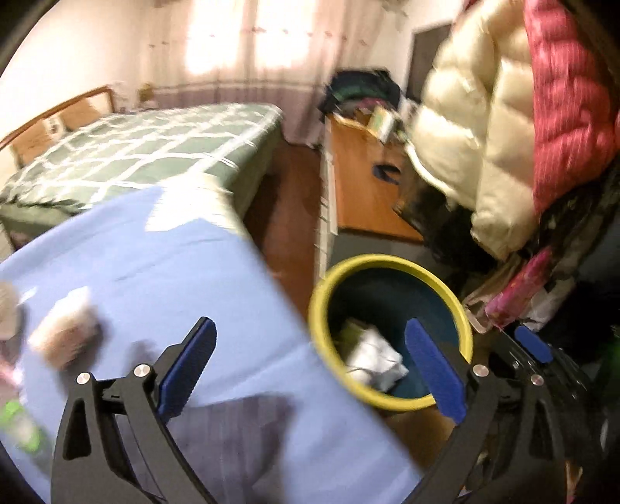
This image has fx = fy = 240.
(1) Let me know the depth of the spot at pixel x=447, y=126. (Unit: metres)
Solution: 0.30
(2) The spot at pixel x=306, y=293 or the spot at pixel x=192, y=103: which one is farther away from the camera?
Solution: spot at pixel x=192, y=103
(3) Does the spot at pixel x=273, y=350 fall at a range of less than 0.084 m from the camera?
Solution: no
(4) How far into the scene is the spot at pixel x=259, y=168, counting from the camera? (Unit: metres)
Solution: 1.38
